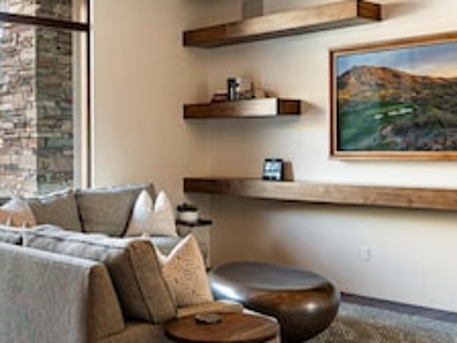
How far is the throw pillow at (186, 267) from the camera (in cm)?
303.9
